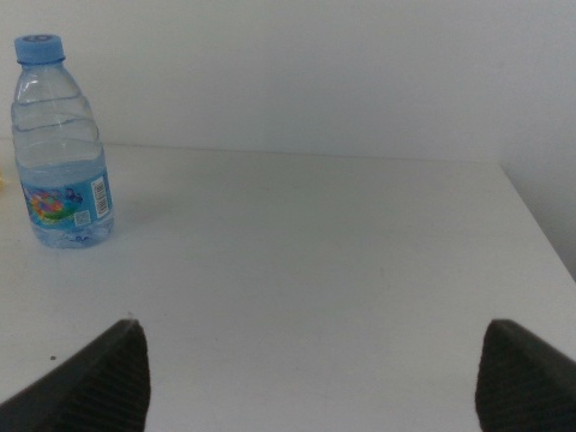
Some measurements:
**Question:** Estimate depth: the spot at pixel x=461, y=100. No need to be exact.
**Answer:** It's 60 cm away.

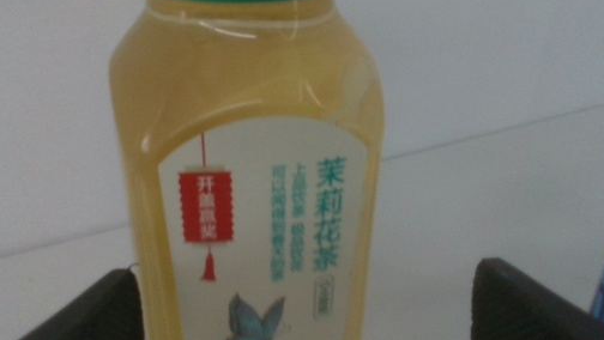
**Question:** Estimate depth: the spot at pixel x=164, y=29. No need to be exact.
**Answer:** It's 25 cm away.

